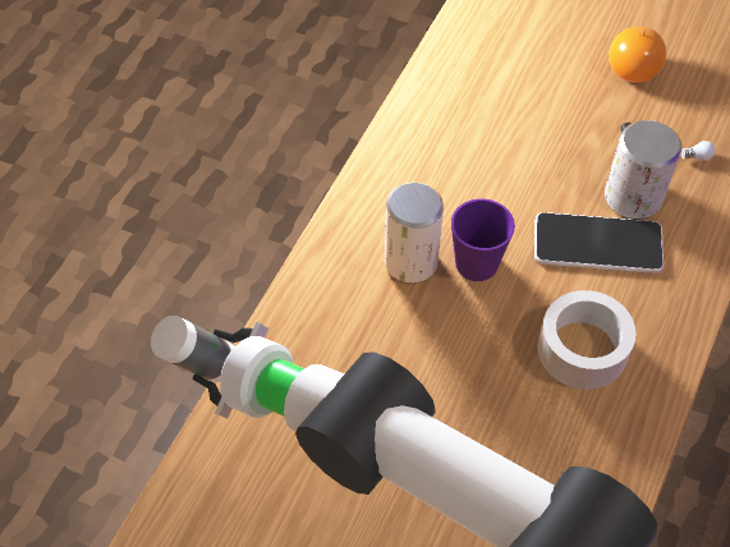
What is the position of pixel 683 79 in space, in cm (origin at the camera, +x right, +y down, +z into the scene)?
(43.7, -26.6, 158.8)

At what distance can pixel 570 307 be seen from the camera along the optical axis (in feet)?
4.38

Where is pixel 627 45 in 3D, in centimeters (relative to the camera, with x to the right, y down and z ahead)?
(34.8, -30.3, 153.6)

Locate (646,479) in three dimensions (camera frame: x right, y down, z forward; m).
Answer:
(0.310, 0.228, 1.257)

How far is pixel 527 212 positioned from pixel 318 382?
522 mm

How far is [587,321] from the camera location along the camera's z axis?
136.6cm

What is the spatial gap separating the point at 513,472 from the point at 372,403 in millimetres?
140

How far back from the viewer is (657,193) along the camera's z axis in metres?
1.41

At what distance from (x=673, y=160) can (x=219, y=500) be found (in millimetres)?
663

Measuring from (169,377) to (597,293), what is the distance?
3.537 feet

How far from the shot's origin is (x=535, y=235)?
4.707 feet

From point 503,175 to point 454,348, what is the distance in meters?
0.27

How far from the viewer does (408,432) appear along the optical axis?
97.4cm

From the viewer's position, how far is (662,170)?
1.37 meters

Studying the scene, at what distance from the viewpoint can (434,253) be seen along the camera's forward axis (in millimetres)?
1363

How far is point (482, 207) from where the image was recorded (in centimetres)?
137.6

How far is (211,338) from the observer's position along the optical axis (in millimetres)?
1129
